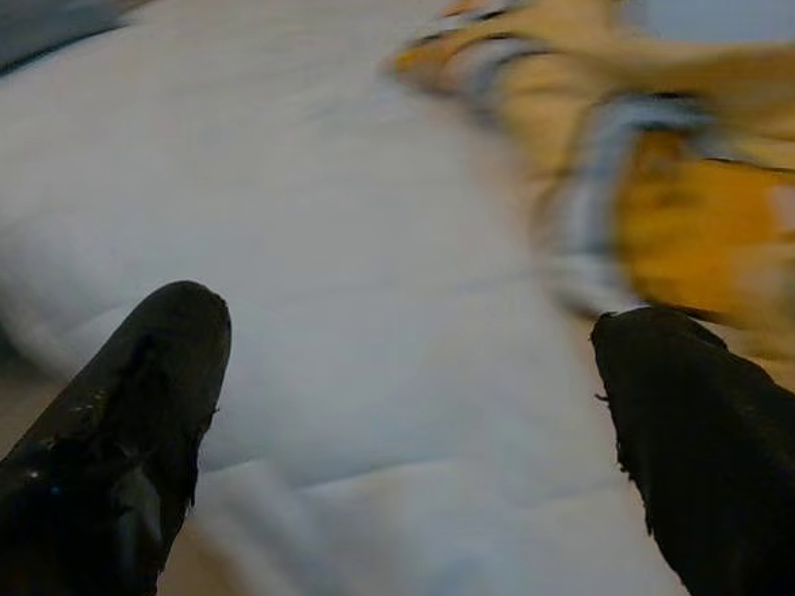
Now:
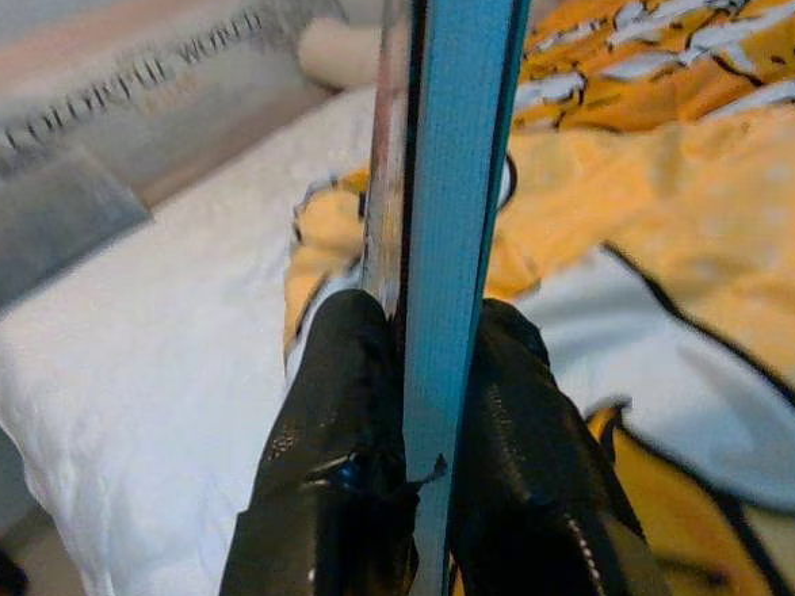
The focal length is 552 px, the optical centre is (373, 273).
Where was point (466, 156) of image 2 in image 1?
out of view
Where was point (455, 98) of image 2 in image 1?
out of view
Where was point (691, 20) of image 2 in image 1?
out of view
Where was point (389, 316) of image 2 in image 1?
on the gripper
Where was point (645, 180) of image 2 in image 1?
out of view
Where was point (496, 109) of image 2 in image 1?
moved
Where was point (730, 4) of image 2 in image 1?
out of view
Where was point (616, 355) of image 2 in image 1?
out of view
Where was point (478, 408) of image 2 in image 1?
on the gripper
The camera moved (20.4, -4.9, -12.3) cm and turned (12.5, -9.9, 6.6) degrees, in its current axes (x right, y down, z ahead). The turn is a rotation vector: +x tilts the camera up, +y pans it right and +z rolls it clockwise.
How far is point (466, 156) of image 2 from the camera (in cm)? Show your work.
Match in image 1: out of view, so can't triangulate
Estimated depth ≈ 6.2 cm
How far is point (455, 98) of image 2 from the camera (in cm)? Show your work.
Match in image 1: out of view, so can't triangulate
Estimated depth ≈ 6.0 cm
